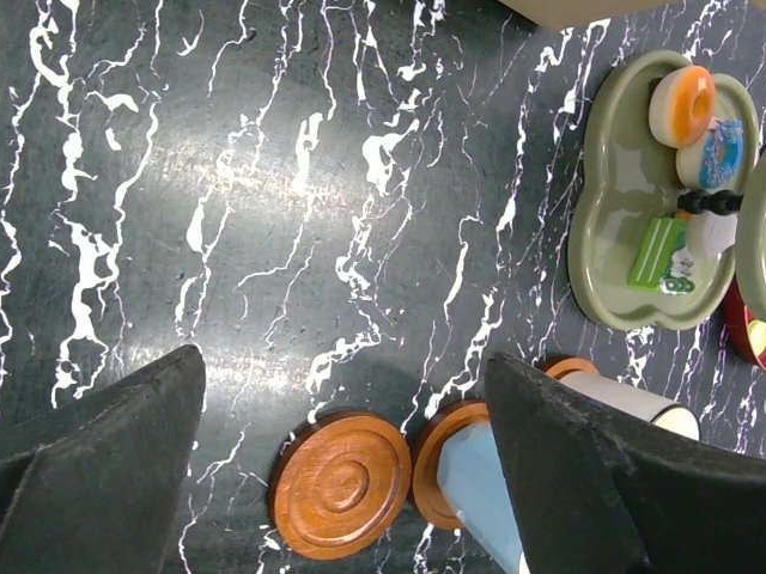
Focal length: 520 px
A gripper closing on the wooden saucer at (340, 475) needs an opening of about 10.7 cm.
